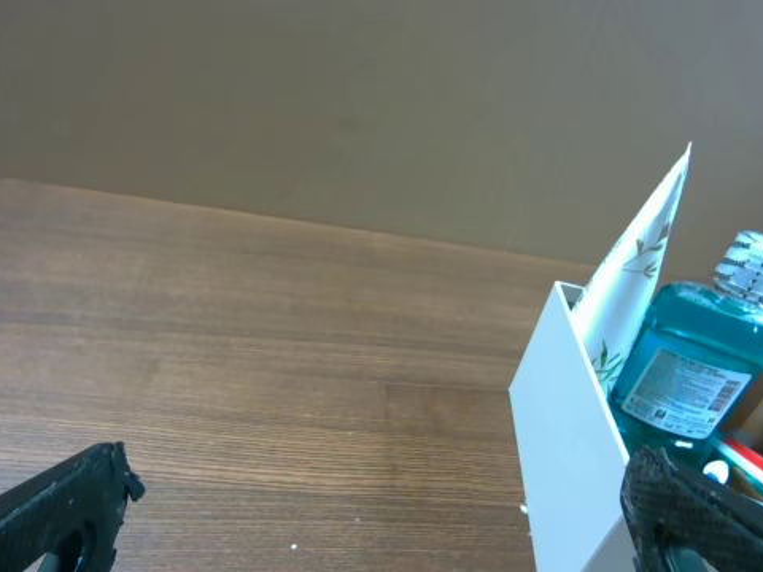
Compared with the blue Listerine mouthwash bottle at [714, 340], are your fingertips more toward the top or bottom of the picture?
The fingertips are closer to the bottom edge than the blue Listerine mouthwash bottle at [714, 340].
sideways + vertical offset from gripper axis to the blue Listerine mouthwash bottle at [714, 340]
Go 20.3 cm right and 9.2 cm down.
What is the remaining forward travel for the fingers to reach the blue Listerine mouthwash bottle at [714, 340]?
Approximately 19.2 cm.
